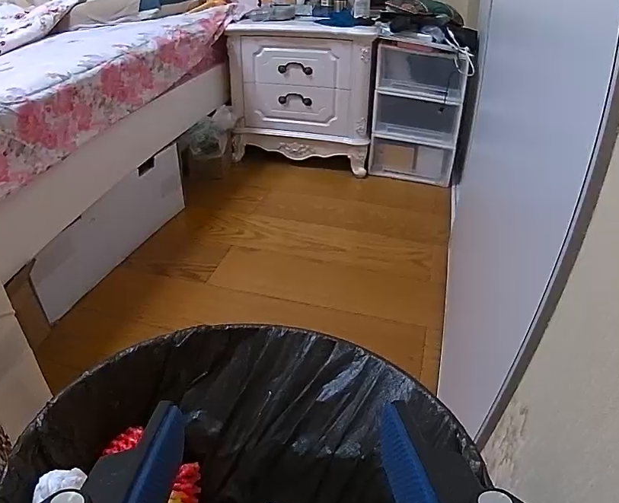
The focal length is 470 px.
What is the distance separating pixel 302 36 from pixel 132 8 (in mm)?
686

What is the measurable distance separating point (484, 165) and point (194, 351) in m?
0.816

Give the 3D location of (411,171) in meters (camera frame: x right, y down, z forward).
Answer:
(0.387, -0.306, 1.741)

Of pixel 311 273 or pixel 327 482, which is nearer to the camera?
pixel 327 482

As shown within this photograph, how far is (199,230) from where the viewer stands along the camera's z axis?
1430 millimetres

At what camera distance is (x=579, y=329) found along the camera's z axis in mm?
265

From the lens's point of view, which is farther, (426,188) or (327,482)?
(426,188)

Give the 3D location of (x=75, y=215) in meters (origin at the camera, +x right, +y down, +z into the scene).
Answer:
(-0.559, -0.096, 1.030)

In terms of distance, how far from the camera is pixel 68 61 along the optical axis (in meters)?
0.998

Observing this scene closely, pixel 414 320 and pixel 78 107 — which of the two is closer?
pixel 78 107

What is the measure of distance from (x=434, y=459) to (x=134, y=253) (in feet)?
4.438

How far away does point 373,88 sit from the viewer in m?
1.605

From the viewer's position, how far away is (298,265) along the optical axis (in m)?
1.303

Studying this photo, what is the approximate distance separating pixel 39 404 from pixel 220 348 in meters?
0.272

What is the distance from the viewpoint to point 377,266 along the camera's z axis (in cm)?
131.3

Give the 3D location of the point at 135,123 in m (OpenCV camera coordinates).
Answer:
(-0.472, -0.360, 1.197)

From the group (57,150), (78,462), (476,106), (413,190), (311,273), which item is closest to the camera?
(78,462)

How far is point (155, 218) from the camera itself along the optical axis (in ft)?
4.585

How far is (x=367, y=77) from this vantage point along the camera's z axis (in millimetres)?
1554

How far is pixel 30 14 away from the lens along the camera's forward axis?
1622 mm

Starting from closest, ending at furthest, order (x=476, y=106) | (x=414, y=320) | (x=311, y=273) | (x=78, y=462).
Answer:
(x=78, y=462)
(x=414, y=320)
(x=311, y=273)
(x=476, y=106)

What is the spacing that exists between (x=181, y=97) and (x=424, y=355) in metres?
1.053

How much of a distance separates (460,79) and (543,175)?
1227mm
